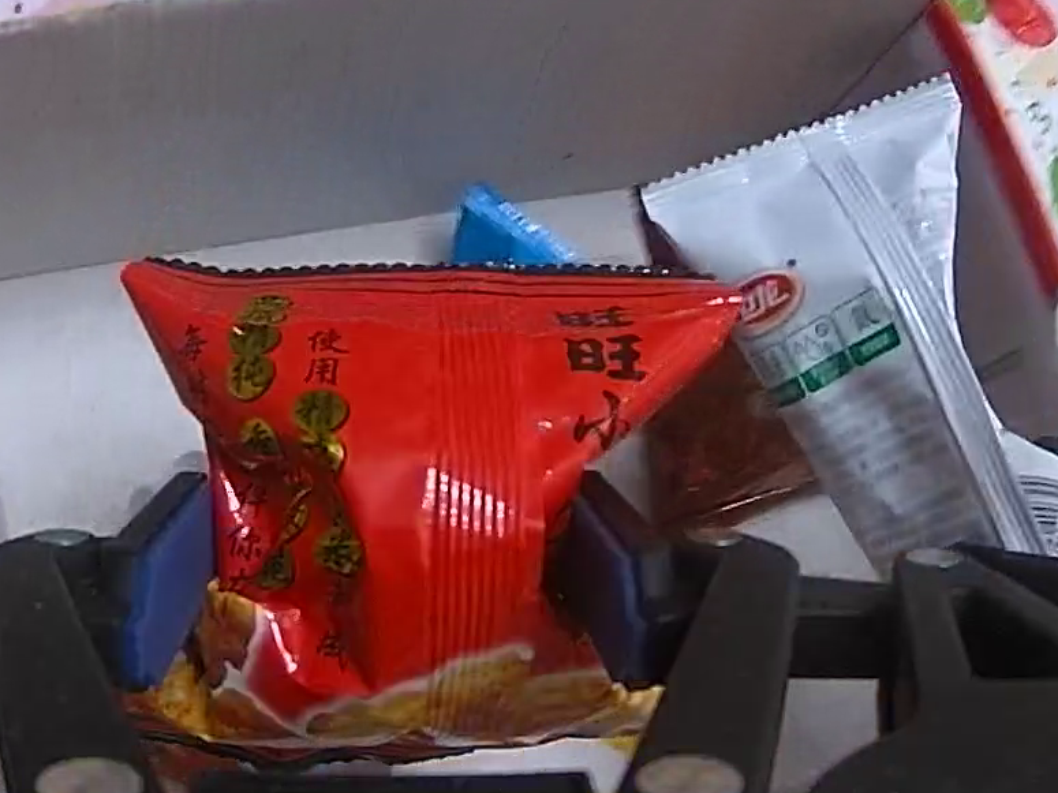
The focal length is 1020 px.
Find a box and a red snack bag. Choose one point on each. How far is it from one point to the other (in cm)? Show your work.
Box: at (290, 123), depth: about 24.5 cm
Red snack bag: at (403, 431), depth: about 13.5 cm
Offset across the image: about 6.1 cm
Depth offset = 24.5 - 13.5 = 11.0 cm
Total distance = sqrt(offset across the image^2 + depth offset^2) = sqrt(6.1^2 + 11.0^2) = 12.6 cm
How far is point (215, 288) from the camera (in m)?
0.157
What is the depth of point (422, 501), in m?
0.130
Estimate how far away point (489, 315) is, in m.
0.150
